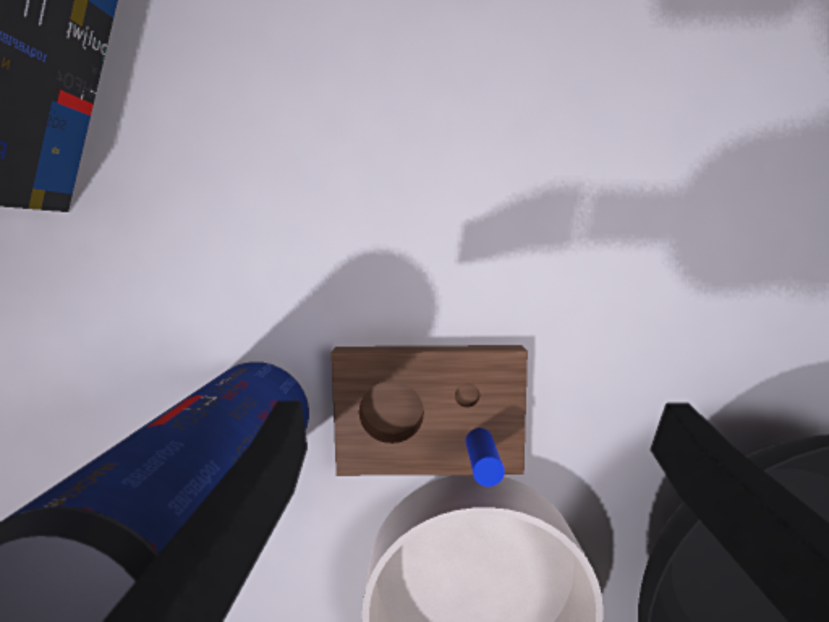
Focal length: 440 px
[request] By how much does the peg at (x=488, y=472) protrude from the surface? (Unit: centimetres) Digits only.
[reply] 3.1
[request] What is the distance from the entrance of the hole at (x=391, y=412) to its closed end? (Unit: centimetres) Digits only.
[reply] 1.1
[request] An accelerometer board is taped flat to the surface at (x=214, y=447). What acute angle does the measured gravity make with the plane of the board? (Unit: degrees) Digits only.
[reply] 0
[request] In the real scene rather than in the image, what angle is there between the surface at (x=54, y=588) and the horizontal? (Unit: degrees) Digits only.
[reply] 0
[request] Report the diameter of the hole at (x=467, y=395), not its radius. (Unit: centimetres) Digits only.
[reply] 1.2
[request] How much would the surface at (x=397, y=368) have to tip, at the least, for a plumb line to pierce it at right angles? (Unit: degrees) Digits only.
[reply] 0
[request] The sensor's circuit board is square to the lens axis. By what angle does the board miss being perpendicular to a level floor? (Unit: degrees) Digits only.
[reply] 81
